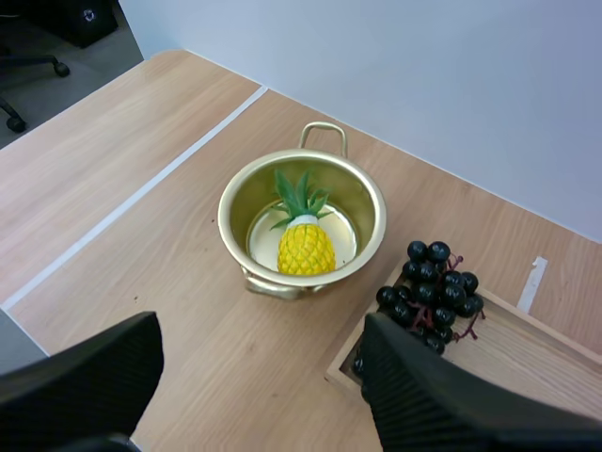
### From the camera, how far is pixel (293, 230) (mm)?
370 mm from the camera.

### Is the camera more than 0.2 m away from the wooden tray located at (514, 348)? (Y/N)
Y.

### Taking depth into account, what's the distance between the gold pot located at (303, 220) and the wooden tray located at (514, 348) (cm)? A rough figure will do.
About 24 cm.

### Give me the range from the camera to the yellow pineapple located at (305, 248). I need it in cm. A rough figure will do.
It's about 35 cm away.

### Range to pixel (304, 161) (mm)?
Looks like 402 mm.

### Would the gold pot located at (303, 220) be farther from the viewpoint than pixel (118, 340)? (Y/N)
Y.

